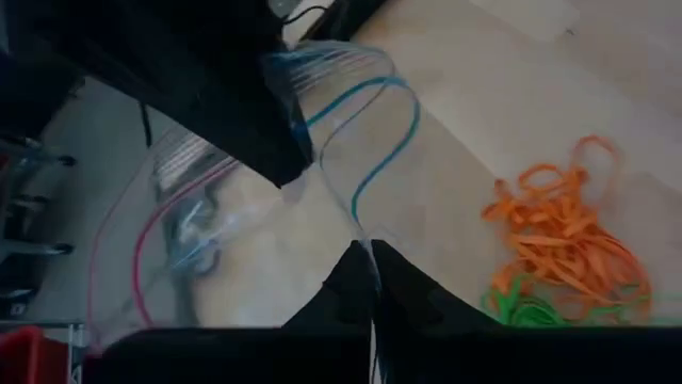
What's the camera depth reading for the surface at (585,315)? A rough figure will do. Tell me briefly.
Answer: 11 inches or so.
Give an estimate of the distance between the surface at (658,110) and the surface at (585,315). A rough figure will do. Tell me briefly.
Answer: Around 7 inches.
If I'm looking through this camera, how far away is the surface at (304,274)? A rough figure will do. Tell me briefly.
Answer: It's 18 inches away.
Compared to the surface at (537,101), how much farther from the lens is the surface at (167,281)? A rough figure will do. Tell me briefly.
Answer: Estimated 11 inches.
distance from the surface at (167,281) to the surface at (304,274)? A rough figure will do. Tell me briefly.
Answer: 13 inches
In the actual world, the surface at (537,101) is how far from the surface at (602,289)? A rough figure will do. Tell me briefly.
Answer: The distance is about 7 inches.
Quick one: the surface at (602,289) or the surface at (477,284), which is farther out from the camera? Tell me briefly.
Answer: The surface at (477,284) is farther.
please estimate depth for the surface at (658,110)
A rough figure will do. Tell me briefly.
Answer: 11 inches.
